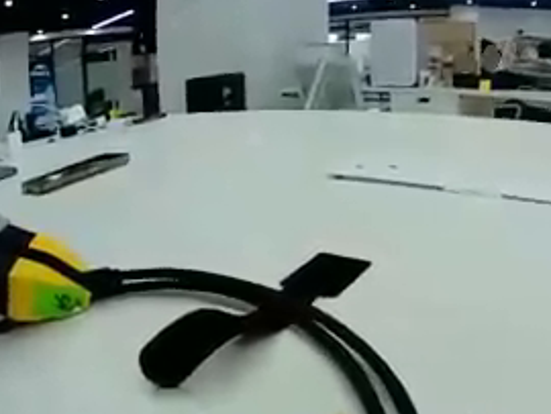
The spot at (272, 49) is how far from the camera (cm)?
Approx. 273.7 cm
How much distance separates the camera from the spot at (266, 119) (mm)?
Approx. 947 mm
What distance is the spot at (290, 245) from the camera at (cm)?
Approx. 27.2 cm
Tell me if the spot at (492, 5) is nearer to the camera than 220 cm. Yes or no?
No
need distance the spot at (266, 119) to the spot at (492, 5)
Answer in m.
Approx. 5.556 m
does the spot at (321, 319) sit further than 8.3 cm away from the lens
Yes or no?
Yes
